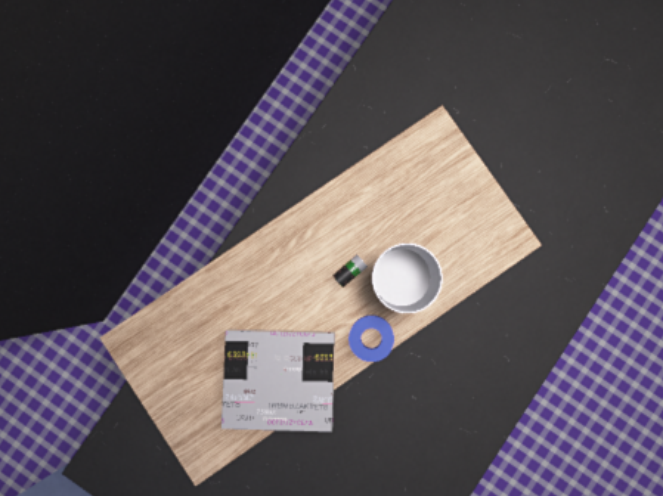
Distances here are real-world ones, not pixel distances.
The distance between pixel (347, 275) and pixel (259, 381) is 20.7 cm.
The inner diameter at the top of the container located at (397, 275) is 8.9 cm.
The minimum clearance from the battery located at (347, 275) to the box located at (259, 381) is 6.9 cm.
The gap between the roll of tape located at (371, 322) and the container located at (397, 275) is 2.4 cm.
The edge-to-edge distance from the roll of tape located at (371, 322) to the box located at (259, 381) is 2.1 cm.
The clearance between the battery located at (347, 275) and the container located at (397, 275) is 1.0 cm.
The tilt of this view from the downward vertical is 5°.
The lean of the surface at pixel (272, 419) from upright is 90°.
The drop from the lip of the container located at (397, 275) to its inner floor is 12.0 cm.
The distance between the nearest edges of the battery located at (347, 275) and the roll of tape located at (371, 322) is 5.4 cm.
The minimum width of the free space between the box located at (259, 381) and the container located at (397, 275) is 8.7 cm.
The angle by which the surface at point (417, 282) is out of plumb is 90°.
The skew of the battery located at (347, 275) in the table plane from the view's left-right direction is 40°.
